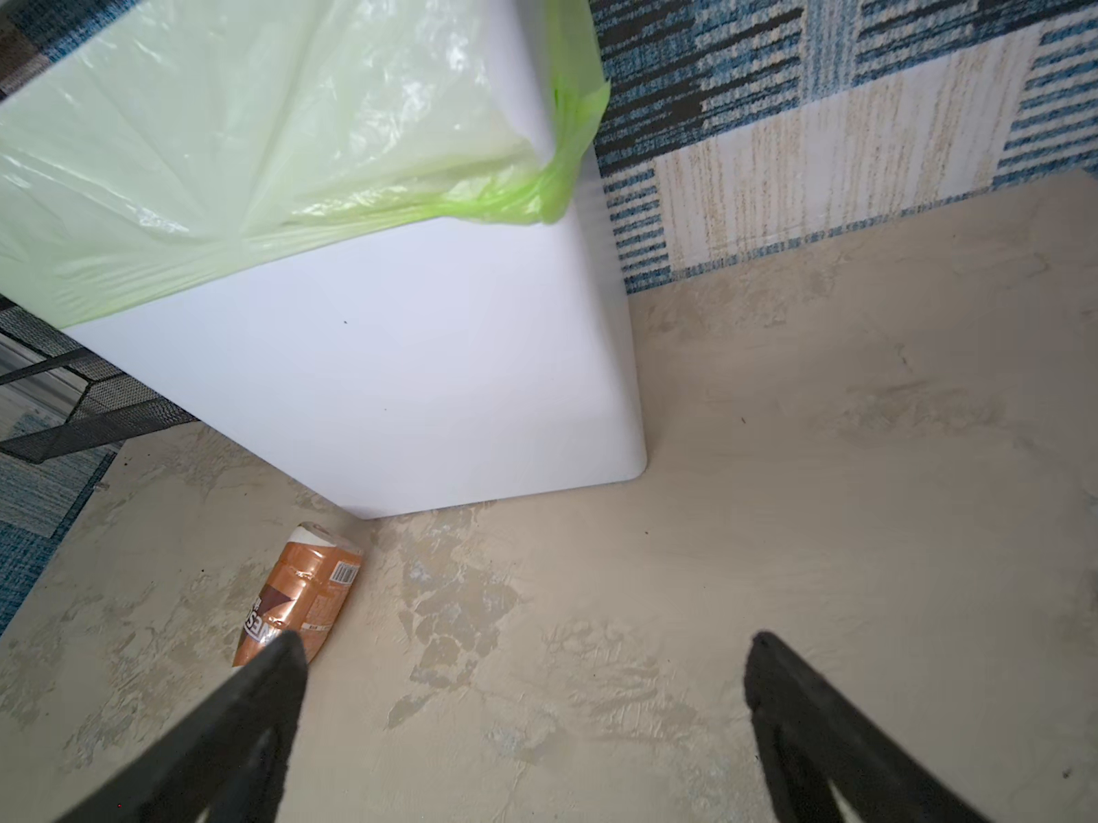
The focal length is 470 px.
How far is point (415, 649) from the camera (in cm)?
33.6
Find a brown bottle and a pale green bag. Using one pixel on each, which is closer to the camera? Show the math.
Brown bottle: pixel (317, 567), depth ≈ 33.9 cm
Pale green bag: pixel (239, 132), depth ≈ 15.8 cm
Compare the depths: 15.8 < 33.9
Closer to the camera: pale green bag
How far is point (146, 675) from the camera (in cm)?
41.8
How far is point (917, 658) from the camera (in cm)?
23.3
